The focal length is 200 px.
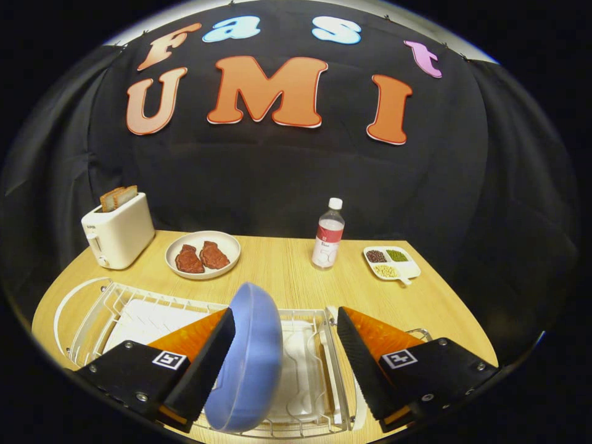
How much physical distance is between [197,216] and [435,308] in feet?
2.604

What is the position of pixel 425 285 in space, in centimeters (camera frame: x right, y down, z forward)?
(34.0, 18.3, 42.4)

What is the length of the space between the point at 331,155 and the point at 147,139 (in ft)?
2.138

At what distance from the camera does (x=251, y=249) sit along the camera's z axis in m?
0.550

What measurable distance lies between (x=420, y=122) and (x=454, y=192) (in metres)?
0.335

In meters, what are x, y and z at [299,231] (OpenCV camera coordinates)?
(0.012, 0.038, 0.702)

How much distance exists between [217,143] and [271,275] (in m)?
0.477

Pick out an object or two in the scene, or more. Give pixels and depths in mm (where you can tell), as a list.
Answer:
- toaster [119, 233]: 333 mm
- white dish rack [311, 401]
- bottle [327, 236]: 441 mm
- blue plate [249, 358]

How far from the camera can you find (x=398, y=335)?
0.089 meters

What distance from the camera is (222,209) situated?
65.8 centimetres

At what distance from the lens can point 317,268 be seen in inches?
18.88

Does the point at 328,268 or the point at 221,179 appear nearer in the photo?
the point at 328,268

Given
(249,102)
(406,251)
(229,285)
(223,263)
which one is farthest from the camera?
(406,251)

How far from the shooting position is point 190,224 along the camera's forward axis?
67.9 cm

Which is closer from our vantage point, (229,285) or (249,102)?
(229,285)

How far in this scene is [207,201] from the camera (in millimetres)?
643

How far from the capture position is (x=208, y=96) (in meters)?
0.473

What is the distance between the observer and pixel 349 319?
0.393 ft
